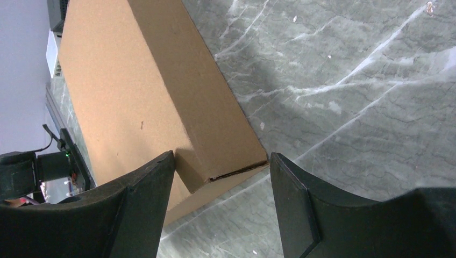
Lateral shift needed to align the end effector with the box at [156, 105]? [centimeters] Use a full sentence.

The TCP must translate sideways to align with the box at [156, 105], by 4.5 cm left.

what's the forward distance to the box at [156, 105] from the fingertips along the tool axis
[centimeters] Use a full sentence.

Moving straight along its axis, the tool tip reaches the level of the box at [156, 105] after 2.9 cm.

